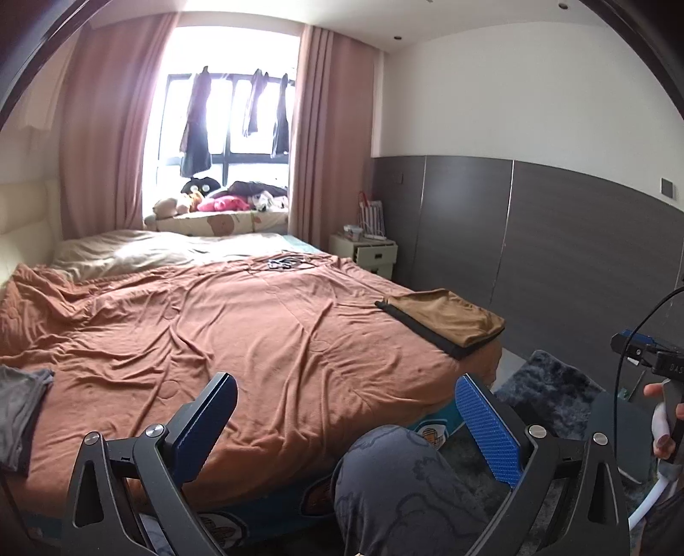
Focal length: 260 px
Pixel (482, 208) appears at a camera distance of 137.3 centimetres.
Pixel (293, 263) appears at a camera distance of 117.2 centimetres.
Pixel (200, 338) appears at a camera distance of 59.3 centimetres.
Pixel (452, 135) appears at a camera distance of 138.3 centimetres.
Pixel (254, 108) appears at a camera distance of 177.9 centimetres.
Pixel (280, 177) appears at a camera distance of 225.3 centimetres.
